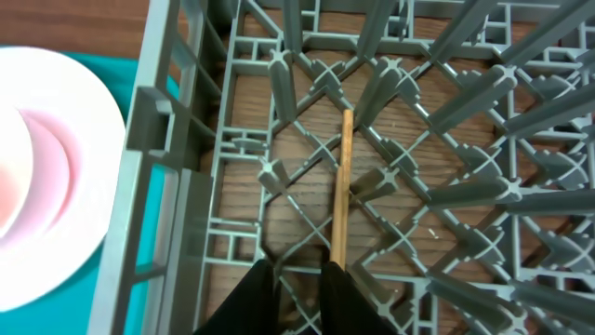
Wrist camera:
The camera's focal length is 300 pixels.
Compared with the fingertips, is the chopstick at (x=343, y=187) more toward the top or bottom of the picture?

Top.

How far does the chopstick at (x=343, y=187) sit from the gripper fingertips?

0.100 meters.

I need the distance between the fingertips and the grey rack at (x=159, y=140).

0.097 meters.

